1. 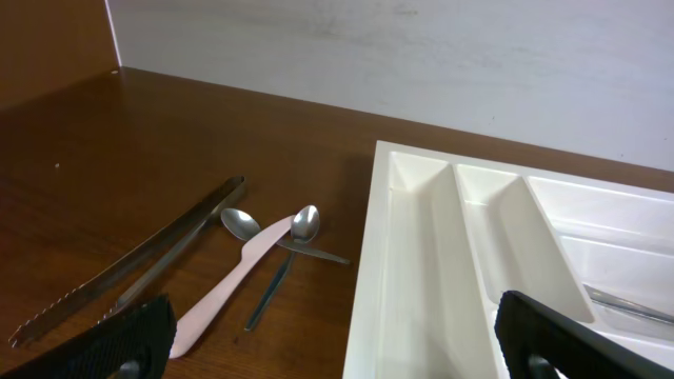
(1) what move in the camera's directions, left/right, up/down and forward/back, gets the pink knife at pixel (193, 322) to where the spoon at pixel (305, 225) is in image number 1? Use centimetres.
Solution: Right by 7.6 cm, then up by 6.4 cm, then forward by 8.0 cm
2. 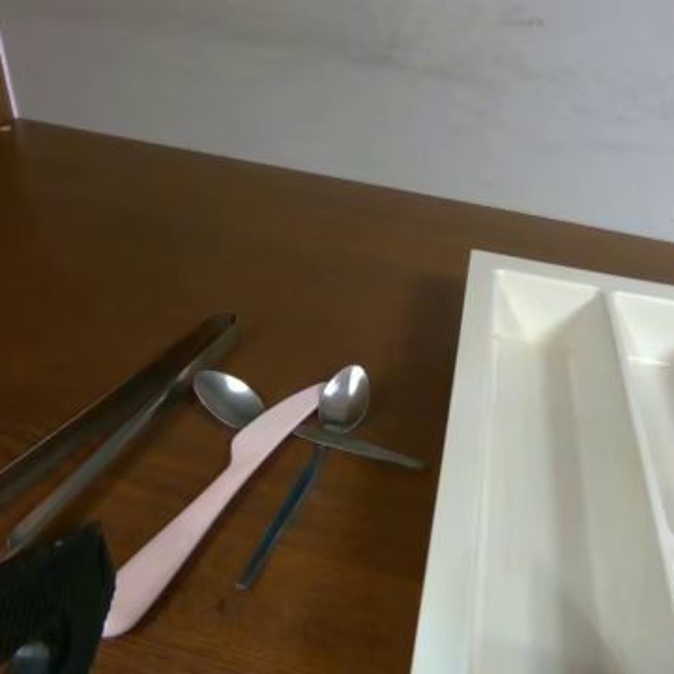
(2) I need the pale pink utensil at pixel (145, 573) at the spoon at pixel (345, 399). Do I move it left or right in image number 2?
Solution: Right
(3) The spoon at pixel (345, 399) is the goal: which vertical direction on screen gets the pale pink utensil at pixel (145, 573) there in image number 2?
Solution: Up
